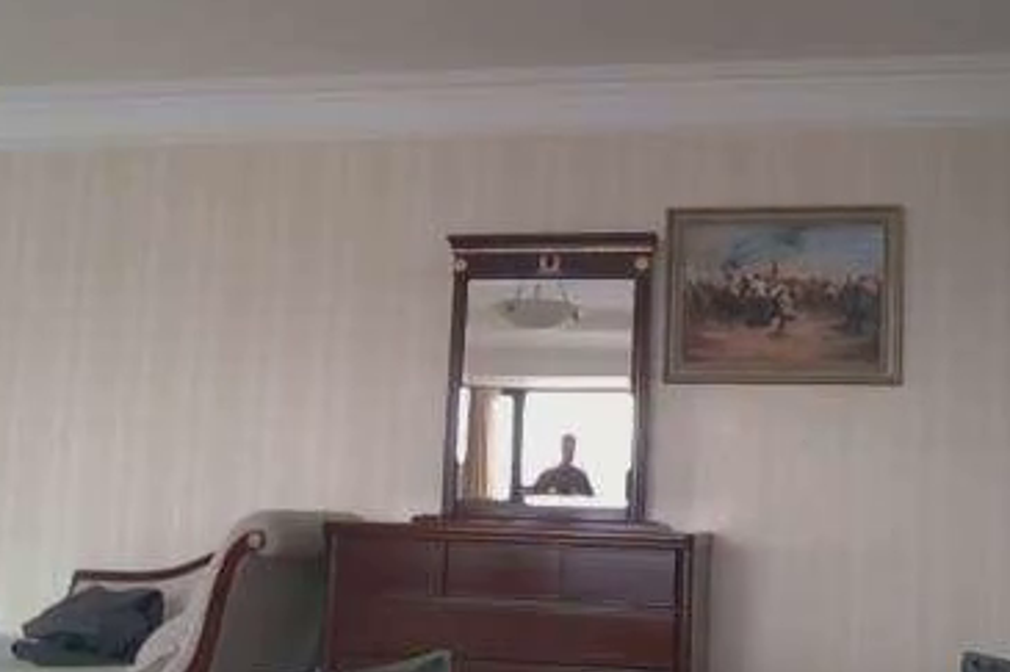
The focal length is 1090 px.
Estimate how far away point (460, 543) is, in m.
3.309
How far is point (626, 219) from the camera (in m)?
3.810
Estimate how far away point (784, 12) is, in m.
3.355
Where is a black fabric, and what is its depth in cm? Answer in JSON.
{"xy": [95, 626], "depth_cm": 338.3}
